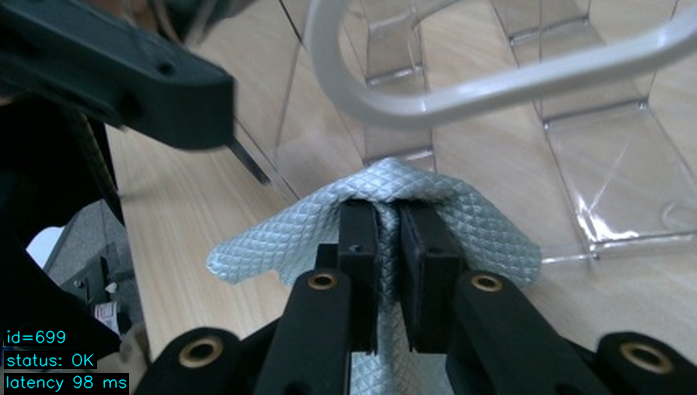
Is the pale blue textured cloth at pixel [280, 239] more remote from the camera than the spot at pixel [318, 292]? Yes
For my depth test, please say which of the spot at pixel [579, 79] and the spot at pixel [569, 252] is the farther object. The spot at pixel [569, 252]
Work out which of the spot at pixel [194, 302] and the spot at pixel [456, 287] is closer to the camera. The spot at pixel [456, 287]
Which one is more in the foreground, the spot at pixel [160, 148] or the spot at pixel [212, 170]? The spot at pixel [212, 170]
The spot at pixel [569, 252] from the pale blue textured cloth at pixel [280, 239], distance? Approximately 0.122 m
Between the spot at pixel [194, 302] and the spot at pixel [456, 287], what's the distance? Approximately 0.174 m
